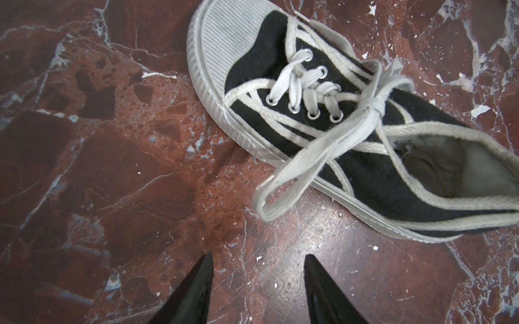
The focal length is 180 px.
Operator: Left or right of the gripper: the knot at (374, 105)?
1) left
2) right
Robot: 2
Operator: What is the distance between the camera and the knot at (374, 105)?
1) 102 mm
2) 186 mm
Robot: 1
